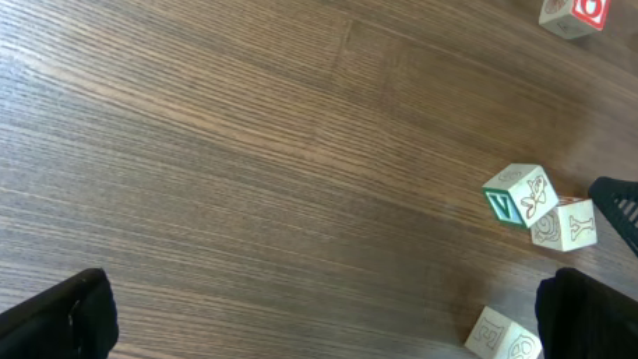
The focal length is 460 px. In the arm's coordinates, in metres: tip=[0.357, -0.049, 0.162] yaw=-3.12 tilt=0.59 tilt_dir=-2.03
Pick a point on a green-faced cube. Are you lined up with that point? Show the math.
Green-faced cube: at (521, 194)
Where the gripper would land: (240, 208)
Gap right in the picture ≈ 0.170 m
Gap up in the picture ≈ 0.008 m
Picture right, in the arm's axes = (cos(yaw), sin(yaw)) = (cos(-3.12), sin(-3.12)) = (-1.000, -0.022)
Picture up, in the arm's axes = (-sin(yaw), cos(yaw)) = (0.022, -1.000)
Move = gap right × picture right + gap up × picture up = 0.170 × (-1.000, -0.022) + 0.008 × (0.022, -1.000) = (-0.170, -0.012) m
New position = tip + move = (0.357, -0.049) + (-0.170, -0.012) = (0.187, -0.061) m
Distance to move = √((-0.170)² + (-0.012)²) = 0.170 m
Lined up (within 0.02 m)? 0.170 ≥ 0.02, so no
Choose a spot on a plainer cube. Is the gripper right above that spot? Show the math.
Plainer cube: at (566, 224)
Where the gripper would land: (240, 208)
Gap right in the picture ≈ 0.205 m
Gap up in the picture ≈ -0.011 m
Picture right, in the arm's axes = (cos(yaw), sin(yaw)) = (cos(-3.12), sin(-3.12)) = (-1.000, -0.022)
Picture up, in the arm's axes = (-sin(yaw), cos(yaw)) = (0.022, -1.000)
Move = gap right × picture right + gap up × picture up = 0.205 × (-1.000, -0.022) + (-0.011) × (0.022, -1.000) = (-0.205, 0.006) m
New position = tip + move = (0.357, -0.049) + (-0.205, 0.006) = (0.152, -0.043) m
Distance to move = √((-0.205)² + 0.006²) = 0.205 m
Lined up (within 0.02 m)? 0.205 ≥ 0.02, so no
